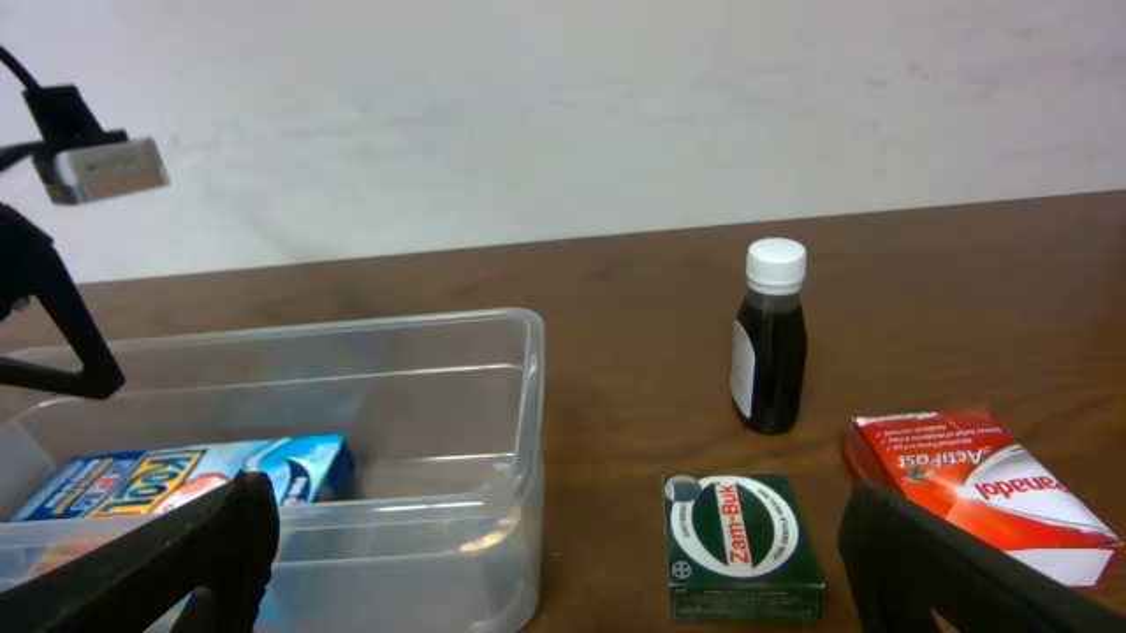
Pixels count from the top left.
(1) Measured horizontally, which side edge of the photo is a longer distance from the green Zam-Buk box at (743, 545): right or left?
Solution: Left
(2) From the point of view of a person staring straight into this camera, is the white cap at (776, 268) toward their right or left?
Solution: Left
